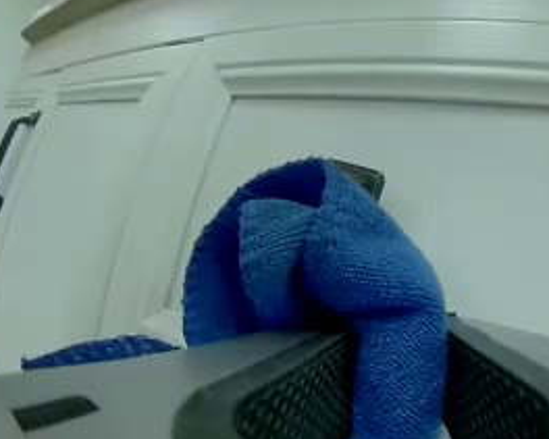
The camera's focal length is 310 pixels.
depth of the spot at pixel (304, 360)
~0.077 metres
I need to know which of the spot at pixel (373, 437) and the spot at pixel (389, 163) is farther from the camera.
the spot at pixel (389, 163)
Which has more distance from the camera: the spot at pixel (358, 296) or the spot at pixel (460, 179)?
the spot at pixel (460, 179)
Along the viewing direction, how far away is the spot at pixel (152, 159)?
~0.208 metres
Along the viewing direction, how far away is the spot at pixel (231, 319)?
~0.112 metres
